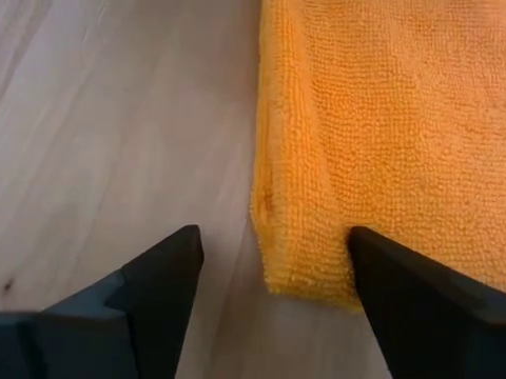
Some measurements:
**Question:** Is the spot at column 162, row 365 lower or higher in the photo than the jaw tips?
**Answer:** Lower

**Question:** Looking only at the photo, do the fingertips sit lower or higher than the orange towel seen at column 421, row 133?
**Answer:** Lower

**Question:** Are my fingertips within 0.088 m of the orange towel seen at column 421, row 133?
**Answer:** Yep

